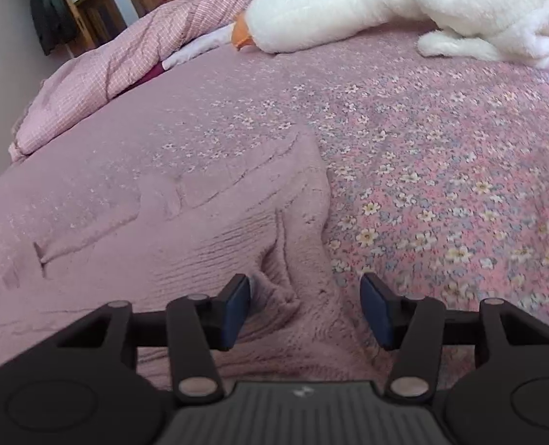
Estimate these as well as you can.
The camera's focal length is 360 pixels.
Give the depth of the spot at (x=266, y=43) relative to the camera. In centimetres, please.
53.5 centimetres from the camera.
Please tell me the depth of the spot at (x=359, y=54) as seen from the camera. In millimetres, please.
I'd estimate 401 millimetres.
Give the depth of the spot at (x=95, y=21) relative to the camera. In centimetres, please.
I'd estimate 272.0 centimetres.
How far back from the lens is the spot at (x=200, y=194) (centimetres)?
Looks like 28.5 centimetres.
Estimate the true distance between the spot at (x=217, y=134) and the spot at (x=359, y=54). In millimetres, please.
I get 200 millimetres.
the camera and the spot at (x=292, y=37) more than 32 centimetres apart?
yes
